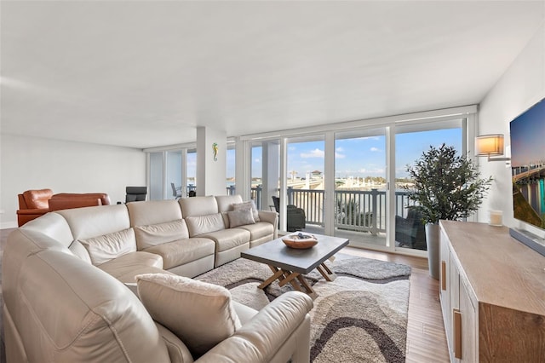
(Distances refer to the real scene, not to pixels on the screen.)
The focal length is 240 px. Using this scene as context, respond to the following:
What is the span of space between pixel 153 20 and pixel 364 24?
148cm

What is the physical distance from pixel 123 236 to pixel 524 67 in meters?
4.03

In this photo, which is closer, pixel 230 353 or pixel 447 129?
pixel 230 353

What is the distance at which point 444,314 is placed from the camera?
2.02m

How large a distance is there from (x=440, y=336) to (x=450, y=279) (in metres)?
0.58

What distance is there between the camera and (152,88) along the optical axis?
2.99 metres

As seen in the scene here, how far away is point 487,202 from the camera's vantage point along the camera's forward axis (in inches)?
118

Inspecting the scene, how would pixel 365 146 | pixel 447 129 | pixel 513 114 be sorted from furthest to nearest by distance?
pixel 365 146 → pixel 447 129 → pixel 513 114

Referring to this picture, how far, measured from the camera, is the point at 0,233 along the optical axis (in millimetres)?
5355

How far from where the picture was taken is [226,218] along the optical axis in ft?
13.5

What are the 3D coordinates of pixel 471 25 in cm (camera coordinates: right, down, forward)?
(142, -111, 174)

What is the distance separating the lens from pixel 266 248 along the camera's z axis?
2.76 meters

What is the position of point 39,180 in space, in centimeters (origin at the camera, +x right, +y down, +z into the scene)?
(-610, -3, 637)

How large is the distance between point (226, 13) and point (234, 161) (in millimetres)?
4675

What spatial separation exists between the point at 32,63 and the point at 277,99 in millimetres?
2564

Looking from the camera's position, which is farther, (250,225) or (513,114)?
(250,225)

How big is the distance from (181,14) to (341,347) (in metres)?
2.58

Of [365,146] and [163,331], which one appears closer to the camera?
[163,331]

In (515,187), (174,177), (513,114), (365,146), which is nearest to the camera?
(515,187)

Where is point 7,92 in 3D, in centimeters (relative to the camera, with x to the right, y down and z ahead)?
(-335, -112, 307)

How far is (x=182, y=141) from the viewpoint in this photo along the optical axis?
7004 mm

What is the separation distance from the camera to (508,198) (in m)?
2.33

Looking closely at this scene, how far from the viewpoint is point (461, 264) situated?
48.6 inches
